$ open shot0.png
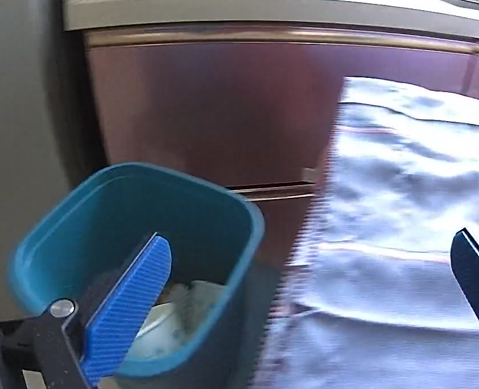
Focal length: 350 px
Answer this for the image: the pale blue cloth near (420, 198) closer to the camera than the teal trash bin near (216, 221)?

yes

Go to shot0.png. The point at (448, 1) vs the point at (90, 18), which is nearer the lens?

the point at (90, 18)

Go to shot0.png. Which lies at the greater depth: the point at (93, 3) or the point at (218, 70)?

the point at (218, 70)

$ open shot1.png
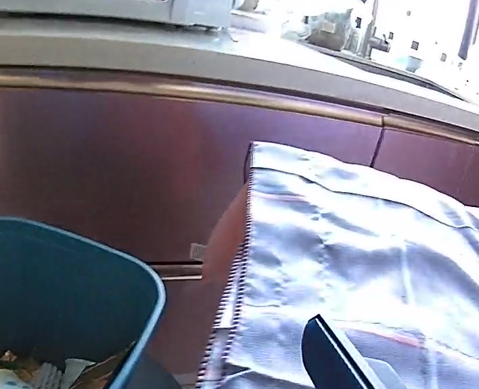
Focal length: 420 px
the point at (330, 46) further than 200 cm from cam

no

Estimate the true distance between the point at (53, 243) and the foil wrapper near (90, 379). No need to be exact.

approx. 13 cm

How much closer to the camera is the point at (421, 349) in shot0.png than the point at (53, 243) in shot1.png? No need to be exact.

18 cm

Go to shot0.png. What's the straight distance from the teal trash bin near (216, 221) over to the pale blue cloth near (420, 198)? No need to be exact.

approx. 19 cm

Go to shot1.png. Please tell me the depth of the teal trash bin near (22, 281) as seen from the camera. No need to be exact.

approx. 35 cm

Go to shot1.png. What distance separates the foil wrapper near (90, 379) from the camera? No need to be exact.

approx. 27 cm

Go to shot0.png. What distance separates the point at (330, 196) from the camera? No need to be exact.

approx. 25 cm

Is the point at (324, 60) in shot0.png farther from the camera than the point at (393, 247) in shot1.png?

yes

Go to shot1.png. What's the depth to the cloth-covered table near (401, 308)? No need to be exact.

approx. 27 cm

